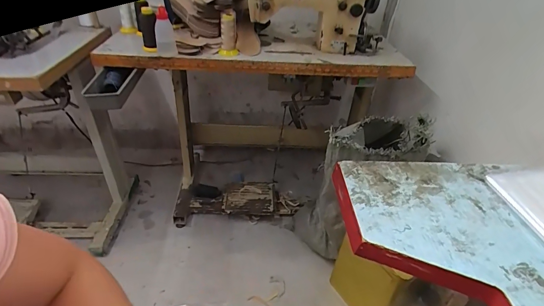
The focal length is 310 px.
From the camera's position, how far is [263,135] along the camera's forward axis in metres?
1.460

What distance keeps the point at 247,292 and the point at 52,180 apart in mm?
965

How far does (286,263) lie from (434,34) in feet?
3.268

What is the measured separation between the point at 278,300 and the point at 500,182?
0.846 m

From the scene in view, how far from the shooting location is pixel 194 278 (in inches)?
45.24

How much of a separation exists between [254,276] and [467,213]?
86.8cm

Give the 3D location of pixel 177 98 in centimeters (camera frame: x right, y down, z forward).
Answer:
(-37.7, -21.7, 124.2)

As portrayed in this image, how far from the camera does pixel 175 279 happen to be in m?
1.144

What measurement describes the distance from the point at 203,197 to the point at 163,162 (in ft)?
1.124

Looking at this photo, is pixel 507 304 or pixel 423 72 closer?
pixel 507 304

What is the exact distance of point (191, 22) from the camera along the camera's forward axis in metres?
0.924

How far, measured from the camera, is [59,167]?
1.316m

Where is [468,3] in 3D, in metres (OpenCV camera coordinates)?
(0.641, -0.488, 1.015)

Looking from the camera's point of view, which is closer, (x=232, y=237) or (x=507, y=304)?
(x=507, y=304)

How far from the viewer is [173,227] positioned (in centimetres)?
131.3

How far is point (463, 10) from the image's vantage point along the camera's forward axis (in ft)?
3.389

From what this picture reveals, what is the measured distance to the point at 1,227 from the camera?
0.255m

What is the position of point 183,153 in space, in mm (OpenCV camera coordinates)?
(-406, 1, 1435)

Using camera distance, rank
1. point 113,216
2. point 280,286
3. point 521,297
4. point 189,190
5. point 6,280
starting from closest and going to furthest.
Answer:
point 6,280 → point 521,297 → point 280,286 → point 113,216 → point 189,190

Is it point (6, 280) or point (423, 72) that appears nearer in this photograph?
point (6, 280)

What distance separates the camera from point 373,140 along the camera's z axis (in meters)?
0.985

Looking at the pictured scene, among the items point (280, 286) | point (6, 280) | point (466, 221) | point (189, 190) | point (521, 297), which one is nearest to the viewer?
point (6, 280)

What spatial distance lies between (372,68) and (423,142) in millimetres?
278
